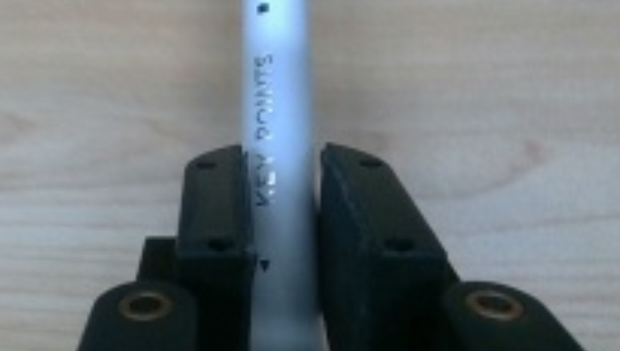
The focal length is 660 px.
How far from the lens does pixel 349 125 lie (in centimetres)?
15.3

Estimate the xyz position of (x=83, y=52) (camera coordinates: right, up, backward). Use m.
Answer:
(-0.057, 0.031, -0.158)

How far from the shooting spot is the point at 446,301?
0.250ft

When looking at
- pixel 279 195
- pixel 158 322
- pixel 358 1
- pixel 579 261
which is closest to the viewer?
pixel 158 322

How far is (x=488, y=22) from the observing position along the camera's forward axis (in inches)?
6.58

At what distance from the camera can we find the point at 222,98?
15.5 centimetres

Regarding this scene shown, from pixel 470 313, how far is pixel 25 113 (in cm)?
11.8

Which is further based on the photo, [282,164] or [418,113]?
[418,113]

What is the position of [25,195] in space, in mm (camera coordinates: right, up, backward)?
(-64, -5, -141)

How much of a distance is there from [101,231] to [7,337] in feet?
0.10

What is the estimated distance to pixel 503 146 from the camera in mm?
153

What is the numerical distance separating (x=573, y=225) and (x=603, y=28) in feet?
0.17

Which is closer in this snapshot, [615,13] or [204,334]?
[204,334]

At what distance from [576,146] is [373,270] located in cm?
9.3

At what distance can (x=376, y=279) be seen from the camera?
0.08 meters

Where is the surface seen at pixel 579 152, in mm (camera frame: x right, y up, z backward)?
(58, 5, -153)

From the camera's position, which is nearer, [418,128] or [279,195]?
[279,195]

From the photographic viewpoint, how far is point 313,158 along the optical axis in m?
0.12

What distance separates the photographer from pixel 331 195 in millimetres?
97

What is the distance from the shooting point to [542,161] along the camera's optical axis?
0.497ft

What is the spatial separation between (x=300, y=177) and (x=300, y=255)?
0.050ft

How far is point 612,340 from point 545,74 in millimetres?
61

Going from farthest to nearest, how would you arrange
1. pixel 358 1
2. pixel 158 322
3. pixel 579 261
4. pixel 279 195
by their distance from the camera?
pixel 358 1 > pixel 579 261 > pixel 279 195 > pixel 158 322
